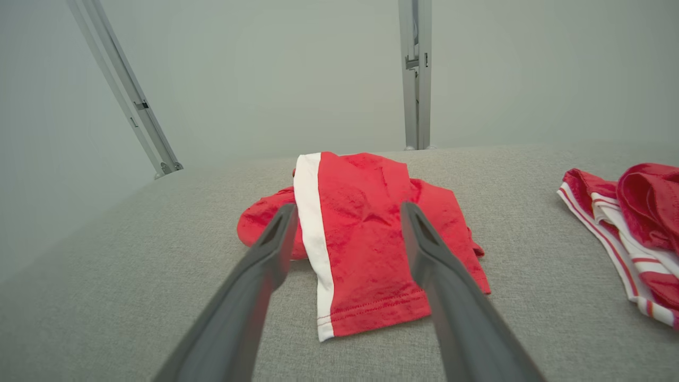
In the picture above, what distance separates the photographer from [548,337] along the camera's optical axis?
0.18m

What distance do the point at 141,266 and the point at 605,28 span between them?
993mm

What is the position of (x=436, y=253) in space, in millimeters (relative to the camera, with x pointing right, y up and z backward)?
(30, -20, -81)

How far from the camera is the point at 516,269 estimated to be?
0.23 metres

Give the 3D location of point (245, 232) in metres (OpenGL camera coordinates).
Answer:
(-0.102, -0.047, -0.287)

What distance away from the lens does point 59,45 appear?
696 mm

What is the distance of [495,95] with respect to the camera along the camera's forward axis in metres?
0.68

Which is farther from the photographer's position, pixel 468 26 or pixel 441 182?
pixel 468 26

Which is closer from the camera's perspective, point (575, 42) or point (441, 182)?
point (441, 182)

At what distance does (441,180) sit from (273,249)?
1.069 ft

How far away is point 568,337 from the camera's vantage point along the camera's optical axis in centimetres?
17.8

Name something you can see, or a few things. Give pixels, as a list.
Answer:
- striped garment (636, 239)

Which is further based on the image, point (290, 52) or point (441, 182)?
point (290, 52)

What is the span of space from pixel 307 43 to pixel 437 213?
0.71 meters

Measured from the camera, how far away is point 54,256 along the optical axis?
39.4cm

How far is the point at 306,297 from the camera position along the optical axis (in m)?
0.24

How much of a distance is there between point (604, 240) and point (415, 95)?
609 millimetres

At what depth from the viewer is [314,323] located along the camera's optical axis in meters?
0.22
